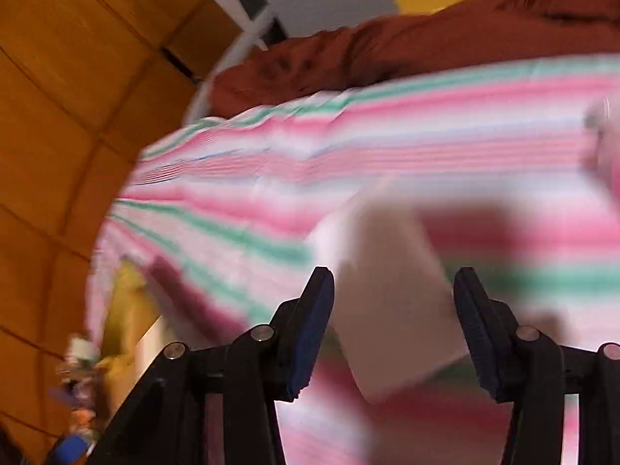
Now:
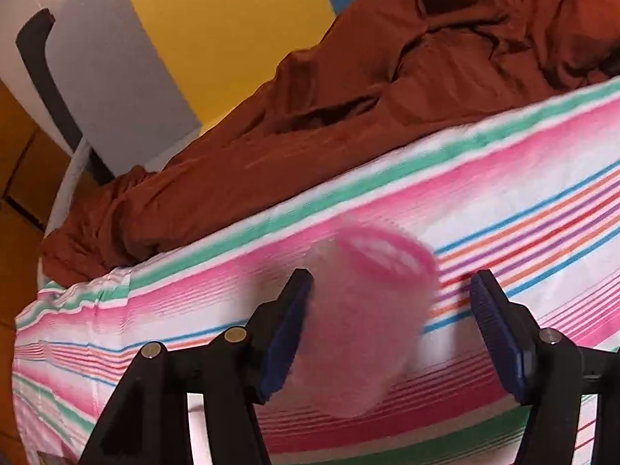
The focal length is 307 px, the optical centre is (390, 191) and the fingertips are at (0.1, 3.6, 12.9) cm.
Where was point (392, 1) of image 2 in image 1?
out of view
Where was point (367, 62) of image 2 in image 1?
out of view
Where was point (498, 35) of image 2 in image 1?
out of view
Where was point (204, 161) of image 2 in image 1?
[459, 15]
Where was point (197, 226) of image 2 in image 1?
[449, 58]
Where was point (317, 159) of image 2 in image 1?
[575, 41]
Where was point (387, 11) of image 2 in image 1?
out of view
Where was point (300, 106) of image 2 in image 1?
[545, 5]
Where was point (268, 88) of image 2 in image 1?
out of view
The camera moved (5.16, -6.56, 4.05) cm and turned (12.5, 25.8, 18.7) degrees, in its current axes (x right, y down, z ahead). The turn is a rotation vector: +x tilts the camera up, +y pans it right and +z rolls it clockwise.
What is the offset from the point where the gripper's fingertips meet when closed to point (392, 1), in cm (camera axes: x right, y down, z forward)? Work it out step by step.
In image 1: out of view, so can't triangulate
Estimated depth: about 24.4 cm
Right of the camera: about 0.2 cm
Down from the camera: about -17.6 cm
Offset = (right, down, depth) - fingertips = (0.2, -17.6, 24.4) - (0.1, 3.6, 12.9) = (0.1, -21.2, 11.5) cm
Would closing now pinch that exact spot? no
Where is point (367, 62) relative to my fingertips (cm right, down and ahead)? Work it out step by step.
In image 1: out of view, so can't triangulate
Estimated depth: about 23.5 cm
Right of the camera: about -1.9 cm
Down from the camera: about -10.6 cm
Offset = (right, down, depth) - fingertips = (-1.9, -10.6, 23.5) - (0.1, 3.6, 12.9) = (-2.0, -14.2, 10.6) cm
Would closing now pinch that exact spot? no
